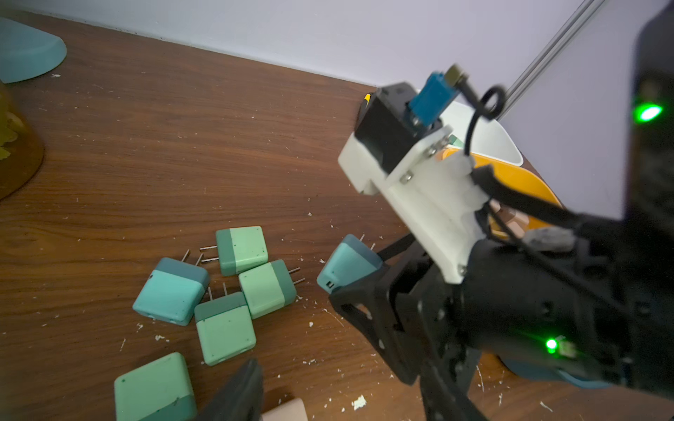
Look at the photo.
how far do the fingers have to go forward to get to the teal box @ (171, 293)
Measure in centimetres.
Along the gripper's pointing direction, the teal box @ (171, 293) lies ahead of the fingertips by 9 centimetres.
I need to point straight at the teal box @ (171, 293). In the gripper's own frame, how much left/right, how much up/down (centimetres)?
The sideways and vertical offset from the gripper's axis to the teal box @ (171, 293) is 14 centimetres left and 5 centimetres down.
